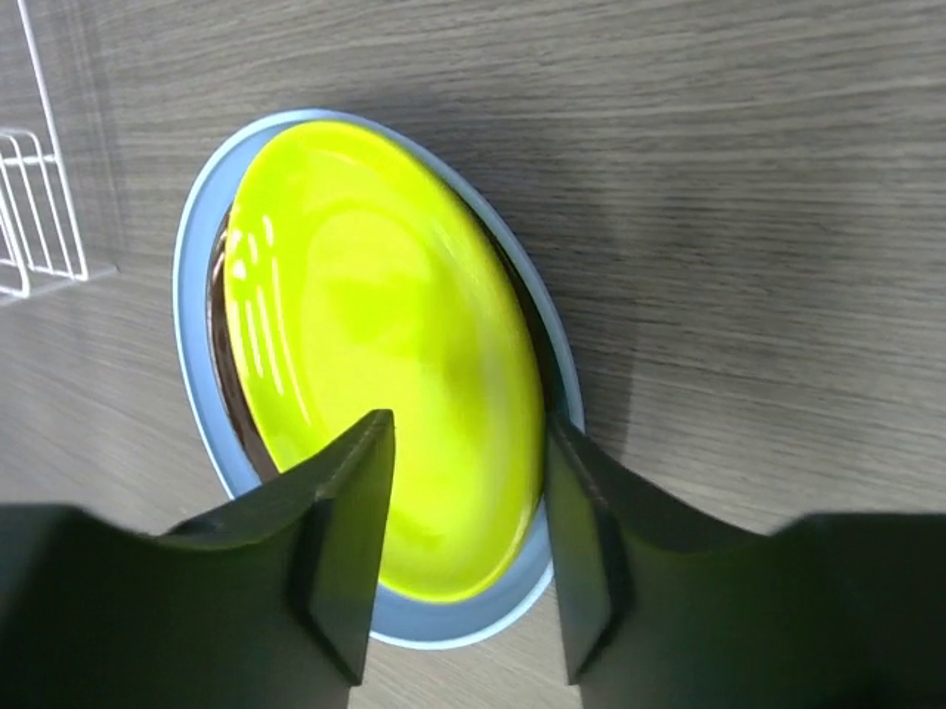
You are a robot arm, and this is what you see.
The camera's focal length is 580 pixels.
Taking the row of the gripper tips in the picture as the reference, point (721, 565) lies below it.
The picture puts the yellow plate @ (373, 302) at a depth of 17.8 centimetres.
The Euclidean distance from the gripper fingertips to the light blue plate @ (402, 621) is 11.6 centimetres.
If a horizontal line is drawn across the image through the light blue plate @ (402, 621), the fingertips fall above it.
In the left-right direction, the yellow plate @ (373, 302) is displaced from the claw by 2.9 centimetres to the left.
